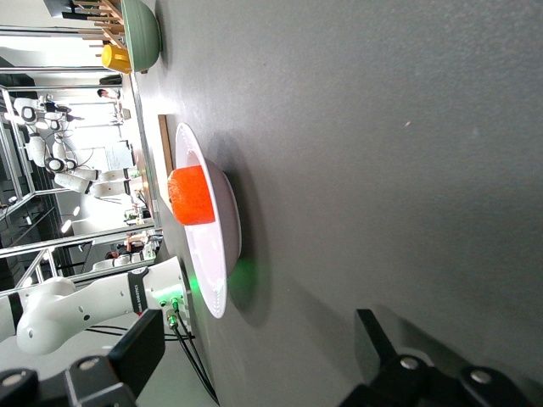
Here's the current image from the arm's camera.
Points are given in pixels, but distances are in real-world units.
pixel (237,69) to pixel (180,65) straight line: 25.7cm
proximity winner pixel (180,65) vs pixel (86,384): pixel (86,384)
camera-to-pixel (237,69) distance: 27.3cm
Distance (pixel (265,21), pixel (86,384)): 21.4cm
measured depth of pixel (310,289): 21.6cm
pixel (265,21) depth (from camera): 21.2cm
